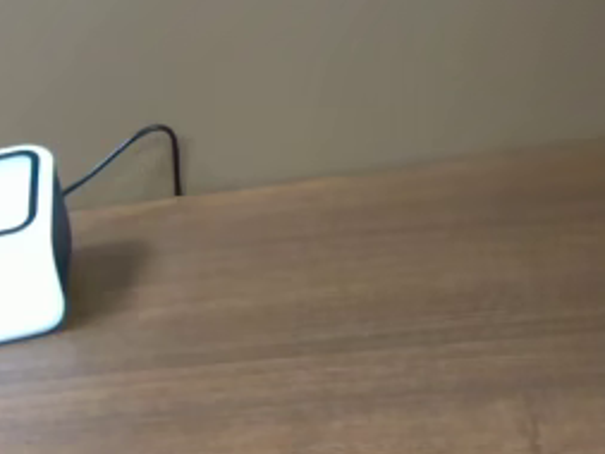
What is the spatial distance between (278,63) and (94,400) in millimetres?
298

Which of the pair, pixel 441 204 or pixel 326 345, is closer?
pixel 326 345

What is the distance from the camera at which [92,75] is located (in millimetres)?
605

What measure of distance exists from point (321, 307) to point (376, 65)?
220 millimetres

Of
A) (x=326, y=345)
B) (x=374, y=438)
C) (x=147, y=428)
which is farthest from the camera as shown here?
(x=326, y=345)

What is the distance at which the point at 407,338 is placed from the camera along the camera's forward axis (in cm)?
43.3

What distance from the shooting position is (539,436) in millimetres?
354

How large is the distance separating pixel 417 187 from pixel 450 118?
0.226 ft

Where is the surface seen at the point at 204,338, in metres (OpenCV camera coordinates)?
(-0.058, 0.065, 0.463)

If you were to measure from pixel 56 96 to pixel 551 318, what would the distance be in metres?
0.412

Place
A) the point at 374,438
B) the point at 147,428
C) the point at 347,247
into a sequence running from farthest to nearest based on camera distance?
the point at 347,247
the point at 147,428
the point at 374,438

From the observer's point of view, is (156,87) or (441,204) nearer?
(441,204)

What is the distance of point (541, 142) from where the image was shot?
63.0 centimetres

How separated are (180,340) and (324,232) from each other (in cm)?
14.2

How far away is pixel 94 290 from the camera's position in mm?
532

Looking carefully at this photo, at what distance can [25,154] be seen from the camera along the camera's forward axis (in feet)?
1.754

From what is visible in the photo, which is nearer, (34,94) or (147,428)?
(147,428)

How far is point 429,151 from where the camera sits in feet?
2.084

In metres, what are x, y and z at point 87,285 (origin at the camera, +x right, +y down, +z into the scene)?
(-0.150, 0.040, 0.540)

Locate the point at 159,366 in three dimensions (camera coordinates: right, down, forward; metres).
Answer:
(-0.082, 0.079, 0.445)

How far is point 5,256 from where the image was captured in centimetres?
46.9

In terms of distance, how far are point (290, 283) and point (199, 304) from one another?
6.0cm

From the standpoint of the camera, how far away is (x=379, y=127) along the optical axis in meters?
0.625
